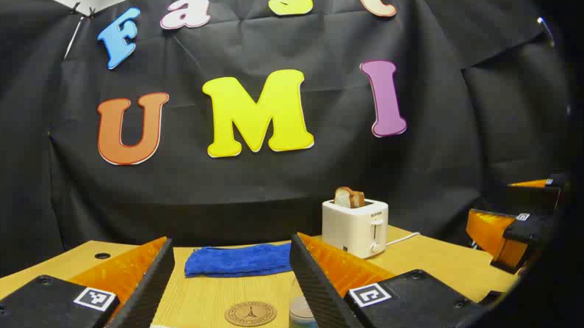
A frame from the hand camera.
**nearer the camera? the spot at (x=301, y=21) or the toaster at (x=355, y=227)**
The toaster at (x=355, y=227).

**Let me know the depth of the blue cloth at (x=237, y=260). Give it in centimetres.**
~55.6 centimetres.

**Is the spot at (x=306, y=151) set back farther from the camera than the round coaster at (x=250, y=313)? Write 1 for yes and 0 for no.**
1

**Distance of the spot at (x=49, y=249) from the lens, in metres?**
~0.495 metres.

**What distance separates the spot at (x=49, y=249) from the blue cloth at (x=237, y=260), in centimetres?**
~80.6 centimetres.

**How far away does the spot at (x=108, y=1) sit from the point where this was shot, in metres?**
~0.707 metres.

